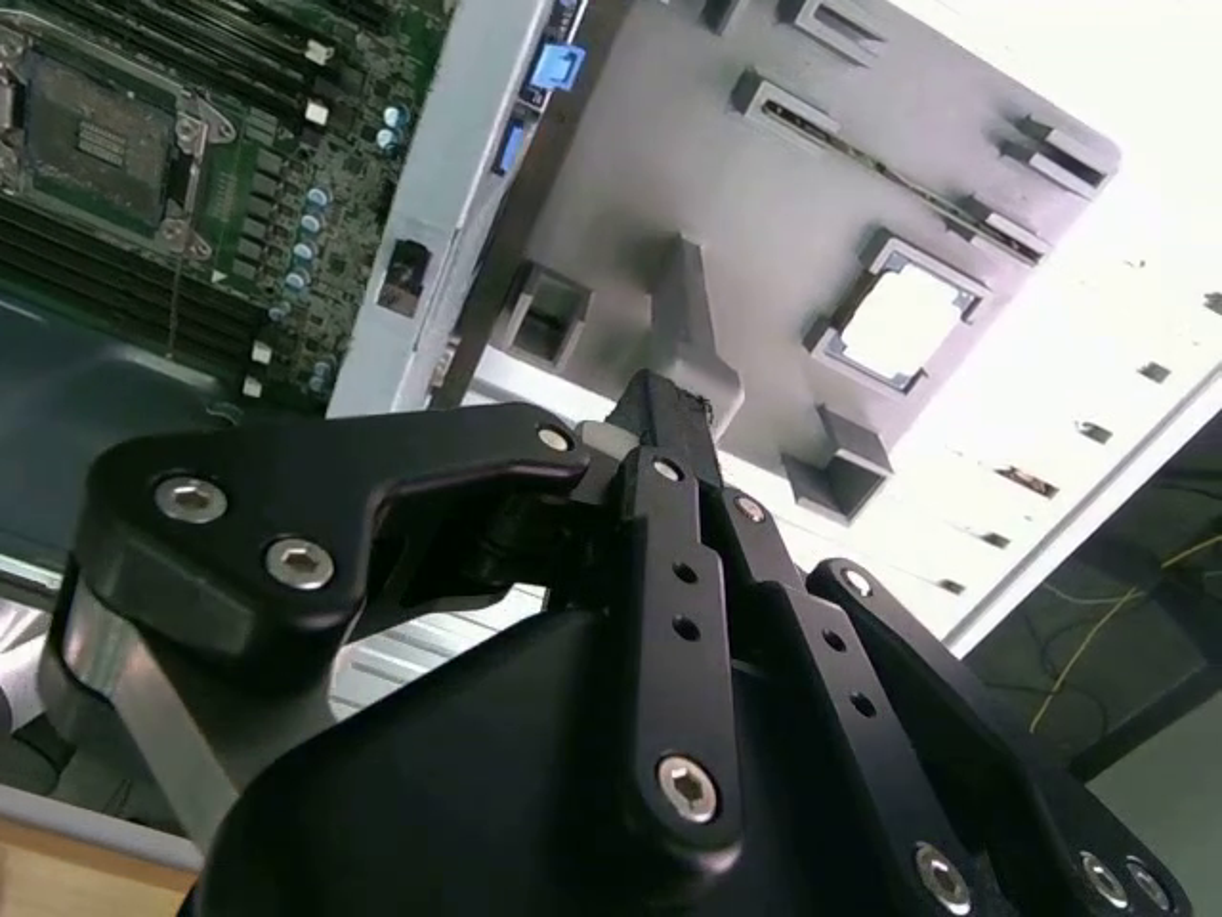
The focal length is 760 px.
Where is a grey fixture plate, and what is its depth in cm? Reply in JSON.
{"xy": [663, 161], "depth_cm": 32.6}
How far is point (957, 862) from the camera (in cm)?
6.7
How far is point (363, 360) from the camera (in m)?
0.202
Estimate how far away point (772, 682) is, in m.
0.091
